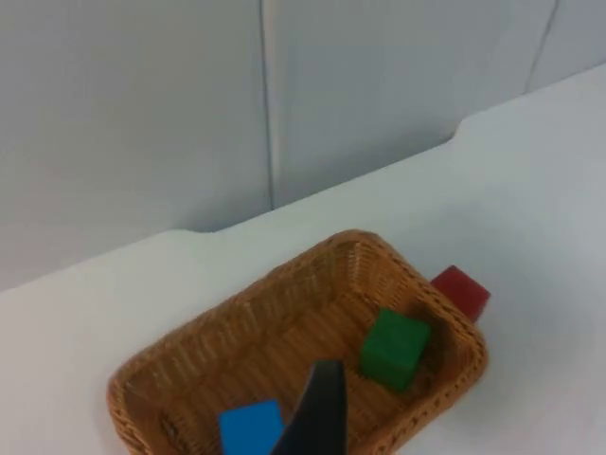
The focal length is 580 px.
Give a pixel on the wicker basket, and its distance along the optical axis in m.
(x=238, y=323), 0.542 meters
